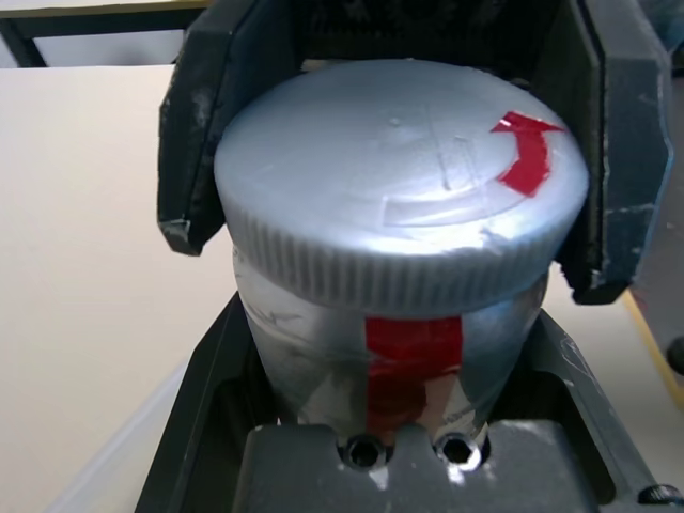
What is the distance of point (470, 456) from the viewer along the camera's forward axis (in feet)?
0.211

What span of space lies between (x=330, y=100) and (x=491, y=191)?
0.036 metres

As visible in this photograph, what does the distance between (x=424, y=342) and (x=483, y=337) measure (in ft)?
0.036

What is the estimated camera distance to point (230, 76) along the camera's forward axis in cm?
7.6

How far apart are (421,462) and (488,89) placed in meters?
0.067

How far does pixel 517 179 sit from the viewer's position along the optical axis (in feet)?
0.211

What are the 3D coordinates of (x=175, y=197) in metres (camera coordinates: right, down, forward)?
(-0.029, -0.011, 0.072)

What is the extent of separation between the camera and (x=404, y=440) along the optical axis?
6.6cm

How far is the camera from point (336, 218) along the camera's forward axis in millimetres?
60

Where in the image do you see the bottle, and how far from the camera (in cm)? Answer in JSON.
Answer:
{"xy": [412, 353], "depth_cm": 6.9}

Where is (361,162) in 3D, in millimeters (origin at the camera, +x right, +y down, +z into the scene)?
(3, -15, 67)

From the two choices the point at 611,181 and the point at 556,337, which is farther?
the point at 556,337

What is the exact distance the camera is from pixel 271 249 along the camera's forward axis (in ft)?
0.208

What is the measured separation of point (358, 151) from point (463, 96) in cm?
2.6

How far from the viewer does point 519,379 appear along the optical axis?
3.56 inches

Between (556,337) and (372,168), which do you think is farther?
(556,337)

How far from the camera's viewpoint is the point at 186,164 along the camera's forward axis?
0.238 feet
